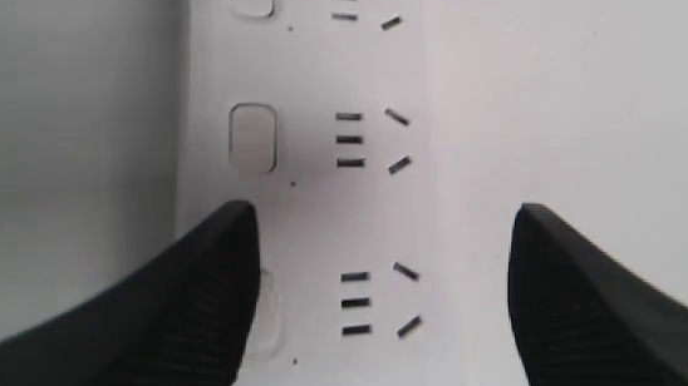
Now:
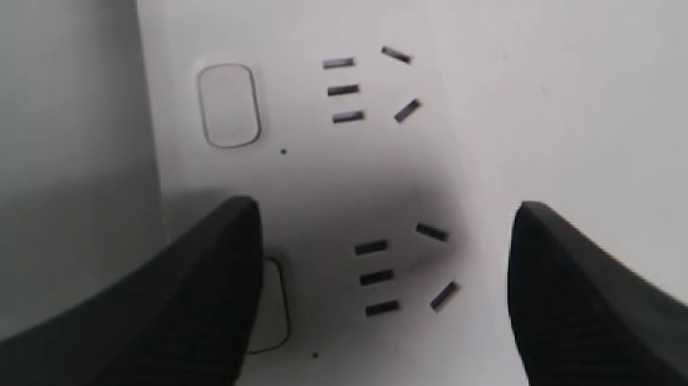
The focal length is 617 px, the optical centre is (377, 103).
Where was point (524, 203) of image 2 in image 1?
on the gripper
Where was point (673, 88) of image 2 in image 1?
hidden
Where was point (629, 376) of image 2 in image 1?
on the gripper
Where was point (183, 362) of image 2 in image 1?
on the gripper
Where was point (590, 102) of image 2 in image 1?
hidden
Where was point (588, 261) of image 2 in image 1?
on the gripper
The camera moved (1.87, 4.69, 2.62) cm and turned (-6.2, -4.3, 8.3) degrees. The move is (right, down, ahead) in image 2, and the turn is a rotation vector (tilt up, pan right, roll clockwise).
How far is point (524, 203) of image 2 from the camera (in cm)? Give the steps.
Same point in image 1: it moves with the camera, so can't triangulate
Estimated depth ≈ 11.9 cm
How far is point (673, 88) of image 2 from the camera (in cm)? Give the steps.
Same point in image 1: hidden, so can't triangulate
Estimated depth ≈ 18.9 cm
